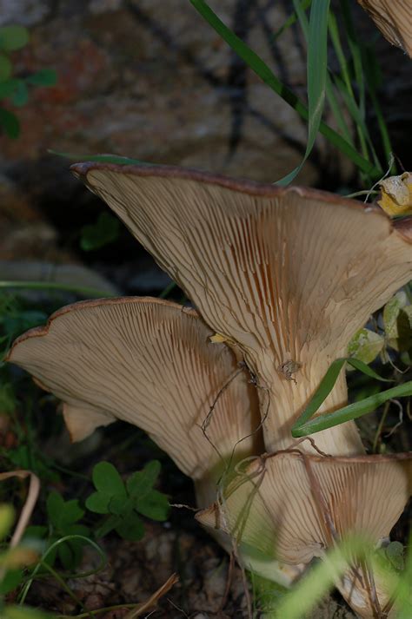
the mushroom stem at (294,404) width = 3 cm
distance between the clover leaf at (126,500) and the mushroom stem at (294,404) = 7 cm
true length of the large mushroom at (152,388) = 10 cm
